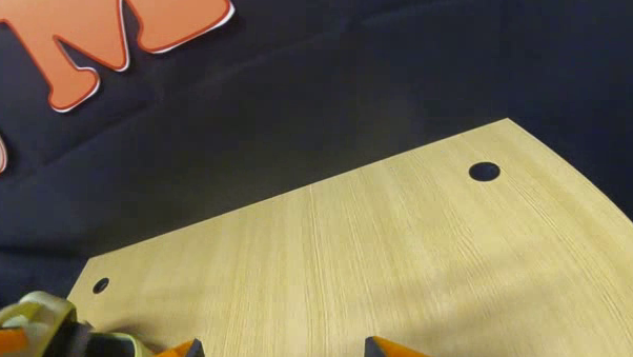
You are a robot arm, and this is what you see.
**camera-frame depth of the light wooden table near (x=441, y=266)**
37.5 cm

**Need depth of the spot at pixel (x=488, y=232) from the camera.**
38.7 cm

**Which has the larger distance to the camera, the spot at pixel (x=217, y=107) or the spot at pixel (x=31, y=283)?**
the spot at pixel (x=31, y=283)

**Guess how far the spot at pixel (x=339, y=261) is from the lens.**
44.3 cm

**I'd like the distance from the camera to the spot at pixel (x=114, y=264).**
63.5 cm

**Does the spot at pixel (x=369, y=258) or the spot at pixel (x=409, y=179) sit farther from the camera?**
the spot at pixel (x=409, y=179)

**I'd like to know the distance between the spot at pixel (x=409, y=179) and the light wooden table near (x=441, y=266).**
19.7 cm

